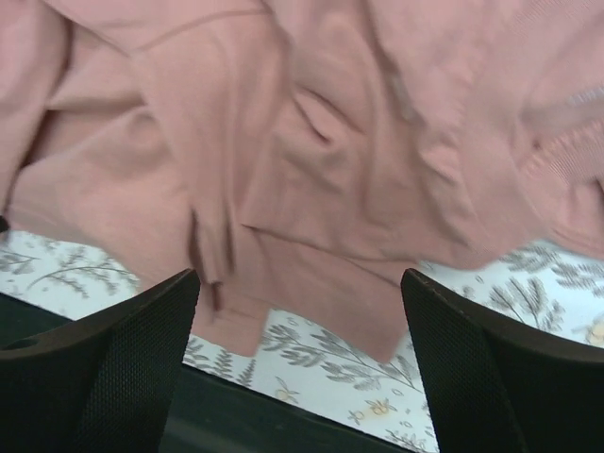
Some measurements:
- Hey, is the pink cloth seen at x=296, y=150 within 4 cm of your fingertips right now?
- No
